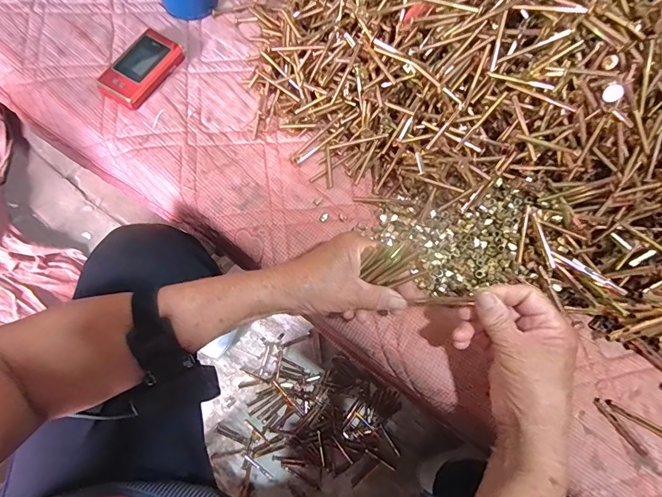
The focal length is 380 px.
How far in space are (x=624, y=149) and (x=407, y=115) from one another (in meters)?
0.206

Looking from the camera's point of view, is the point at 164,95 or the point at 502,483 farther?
the point at 164,95

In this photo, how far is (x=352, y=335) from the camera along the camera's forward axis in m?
0.409

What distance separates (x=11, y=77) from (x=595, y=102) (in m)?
0.655

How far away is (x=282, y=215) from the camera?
0.429 m

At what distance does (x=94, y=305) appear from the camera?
30.6 centimetres

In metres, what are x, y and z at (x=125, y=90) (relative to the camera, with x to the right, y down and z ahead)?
(-0.245, -0.187, 0.444)

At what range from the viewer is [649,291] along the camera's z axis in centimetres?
40.9

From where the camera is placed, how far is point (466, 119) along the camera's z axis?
41.3cm

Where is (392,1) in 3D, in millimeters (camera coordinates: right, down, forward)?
(66, -274, 441)

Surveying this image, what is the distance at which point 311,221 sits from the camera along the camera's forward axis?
0.429 metres

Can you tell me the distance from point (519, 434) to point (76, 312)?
371 millimetres

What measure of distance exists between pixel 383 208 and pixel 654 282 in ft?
0.916

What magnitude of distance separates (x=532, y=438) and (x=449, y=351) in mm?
113

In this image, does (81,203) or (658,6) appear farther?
(81,203)

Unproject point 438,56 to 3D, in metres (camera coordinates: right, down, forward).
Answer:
(0.118, -0.212, 0.443)

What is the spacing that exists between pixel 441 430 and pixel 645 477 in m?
0.464

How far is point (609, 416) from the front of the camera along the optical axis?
388 millimetres

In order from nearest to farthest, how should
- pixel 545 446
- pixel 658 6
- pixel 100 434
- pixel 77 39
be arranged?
pixel 545 446 → pixel 100 434 → pixel 658 6 → pixel 77 39

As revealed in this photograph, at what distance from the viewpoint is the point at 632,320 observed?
1.330ft

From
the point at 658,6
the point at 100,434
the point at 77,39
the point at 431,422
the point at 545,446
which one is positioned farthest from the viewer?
the point at 431,422

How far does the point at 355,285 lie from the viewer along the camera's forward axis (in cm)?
33.6

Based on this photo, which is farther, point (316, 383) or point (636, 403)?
point (316, 383)
